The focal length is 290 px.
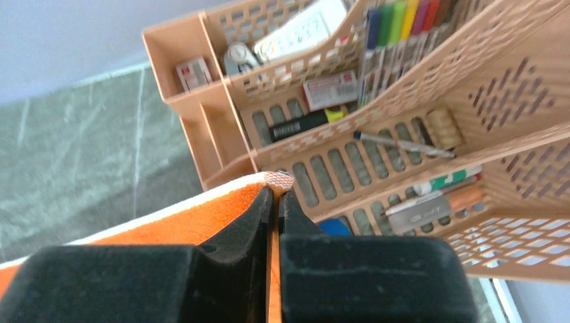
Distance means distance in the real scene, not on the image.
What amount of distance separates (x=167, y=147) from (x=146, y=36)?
131 millimetres

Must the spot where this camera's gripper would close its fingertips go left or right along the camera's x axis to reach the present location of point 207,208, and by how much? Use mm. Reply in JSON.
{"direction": "left", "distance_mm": 41}

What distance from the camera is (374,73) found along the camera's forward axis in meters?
0.316

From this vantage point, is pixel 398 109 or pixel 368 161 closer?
pixel 398 109

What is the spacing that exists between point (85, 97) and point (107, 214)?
157 mm

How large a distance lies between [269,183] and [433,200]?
0.887 feet

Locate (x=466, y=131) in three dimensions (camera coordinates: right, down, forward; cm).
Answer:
(21.5, -3.5, 35.3)

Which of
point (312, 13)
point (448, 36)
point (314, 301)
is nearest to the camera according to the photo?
point (314, 301)

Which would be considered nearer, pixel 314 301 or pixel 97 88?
pixel 314 301

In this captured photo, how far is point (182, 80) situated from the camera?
14.30 inches

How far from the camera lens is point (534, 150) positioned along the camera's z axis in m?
0.277

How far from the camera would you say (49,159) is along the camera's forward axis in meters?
0.359

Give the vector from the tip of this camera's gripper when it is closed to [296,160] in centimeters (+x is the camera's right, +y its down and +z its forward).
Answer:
(1.4, -1.8, 21.3)

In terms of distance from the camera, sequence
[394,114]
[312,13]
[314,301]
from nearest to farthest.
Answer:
1. [314,301]
2. [312,13]
3. [394,114]

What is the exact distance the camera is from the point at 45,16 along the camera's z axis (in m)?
0.283

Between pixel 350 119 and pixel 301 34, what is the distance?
11.9 cm

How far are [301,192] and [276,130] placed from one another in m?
0.082

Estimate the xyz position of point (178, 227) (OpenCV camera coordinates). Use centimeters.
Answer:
(-6.7, 4.0, 17.3)

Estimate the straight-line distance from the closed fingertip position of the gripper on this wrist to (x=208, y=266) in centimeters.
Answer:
10.9

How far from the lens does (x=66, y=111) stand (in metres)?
0.371

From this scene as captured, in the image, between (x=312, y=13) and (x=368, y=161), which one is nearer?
(x=312, y=13)

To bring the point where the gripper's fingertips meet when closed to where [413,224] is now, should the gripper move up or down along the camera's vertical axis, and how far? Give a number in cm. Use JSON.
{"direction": "down", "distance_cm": 5.7}

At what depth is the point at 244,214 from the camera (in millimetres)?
104

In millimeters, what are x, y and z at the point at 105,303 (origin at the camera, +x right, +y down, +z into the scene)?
(-19, 15, 30)

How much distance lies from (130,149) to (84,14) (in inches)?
5.98

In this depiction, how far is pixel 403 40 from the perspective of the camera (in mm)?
287

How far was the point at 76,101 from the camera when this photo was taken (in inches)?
14.71
